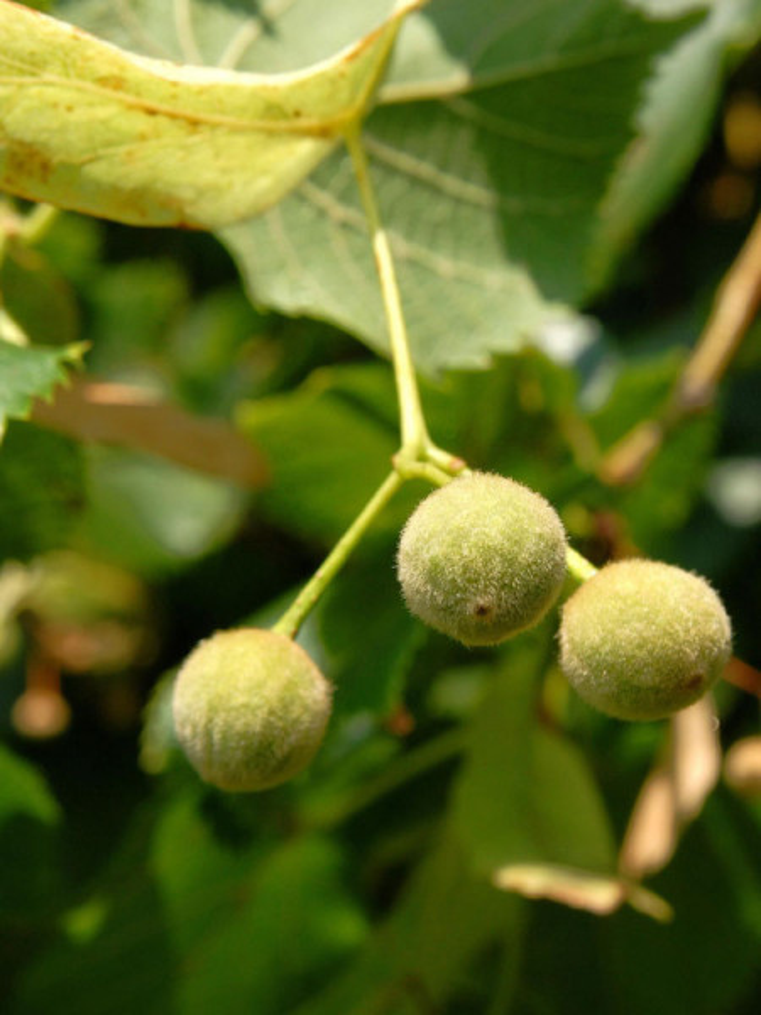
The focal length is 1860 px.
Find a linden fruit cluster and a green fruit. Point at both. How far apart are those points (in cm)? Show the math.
Linden fruit cluster: at (467, 599), depth ≈ 9.1 cm
Green fruit: at (482, 559), depth ≈ 9.0 cm
Gap in the image plane ≈ 0.2 cm
Depth gap = 9.1 − 9.0 = 0.1 cm
Straight-line distance = √(gap in the image plane² + depth gap²) = √(0.2² + 0.1²) = 0.2 cm
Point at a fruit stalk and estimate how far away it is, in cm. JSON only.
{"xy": [393, 308], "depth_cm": 10.9}
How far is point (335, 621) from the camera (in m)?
0.134
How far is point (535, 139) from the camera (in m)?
0.132
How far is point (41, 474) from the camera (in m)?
0.131
